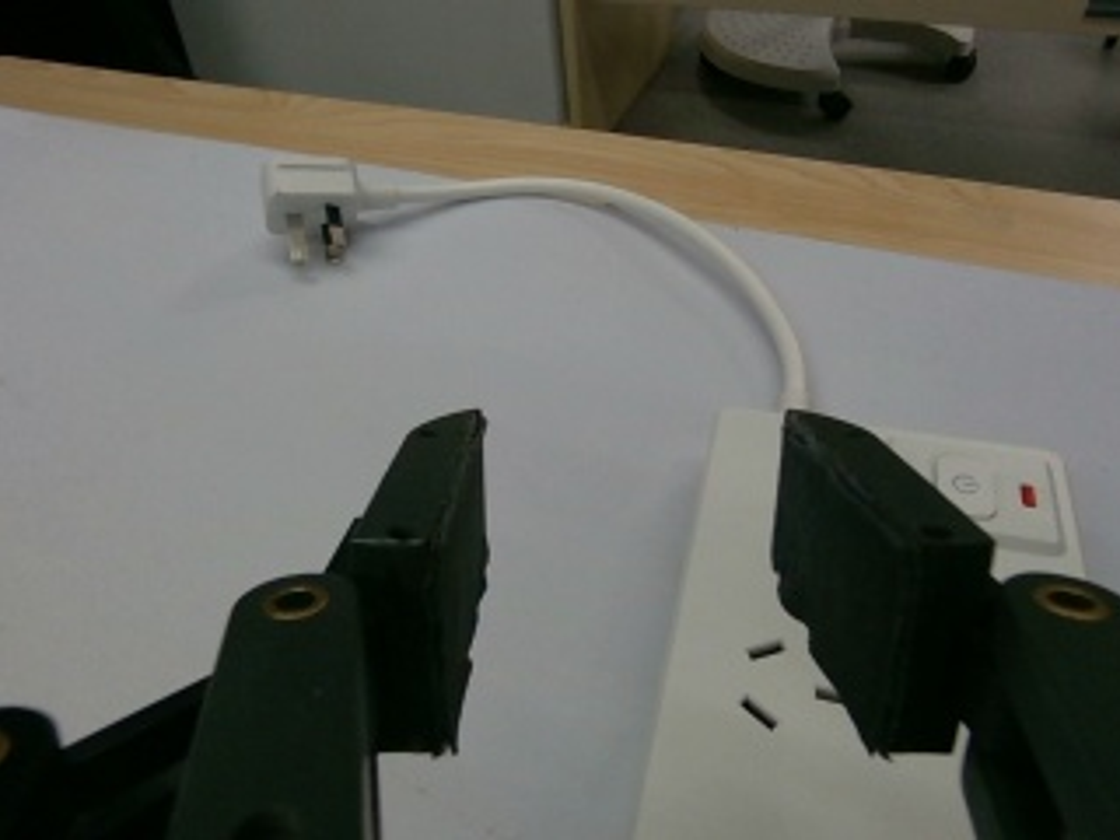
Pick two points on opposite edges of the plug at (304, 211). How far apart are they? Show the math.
True span ≈ 3.3 cm
Edges: (267, 211), (355, 211)
Span in the image = 355 - 267 = 88 px
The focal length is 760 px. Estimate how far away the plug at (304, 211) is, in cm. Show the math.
Depth = focal length × true span / span in the image = 760 × 3.3 / 88 = 28.5 cm
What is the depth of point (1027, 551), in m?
0.17
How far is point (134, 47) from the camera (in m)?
1.36
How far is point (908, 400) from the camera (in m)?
0.23
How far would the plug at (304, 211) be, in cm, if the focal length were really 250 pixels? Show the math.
Depth = focal length × true span / span in the image = 250 × 3.3 / 88 = 9.4 cm
